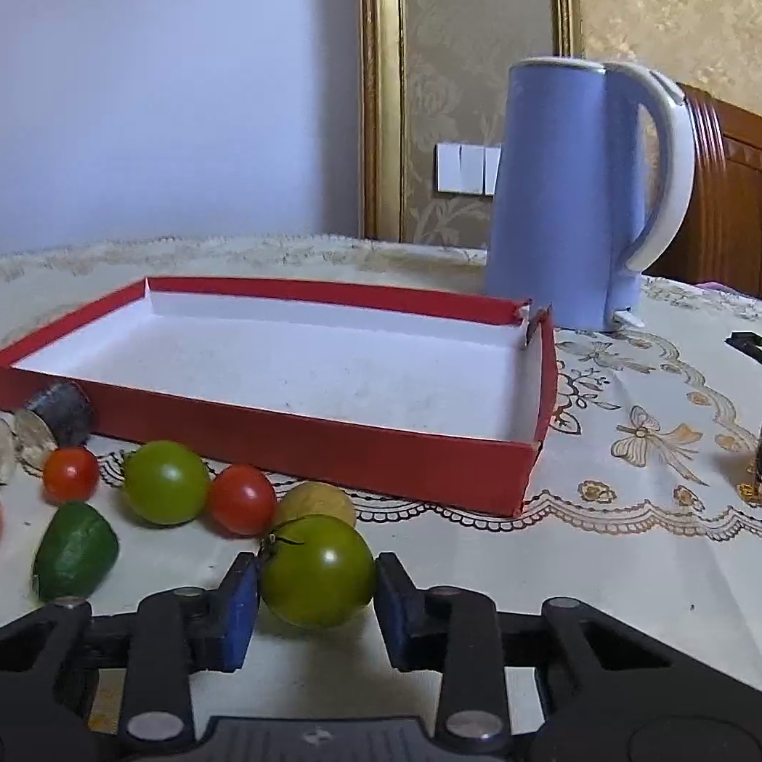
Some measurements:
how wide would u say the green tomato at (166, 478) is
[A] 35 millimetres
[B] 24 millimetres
A

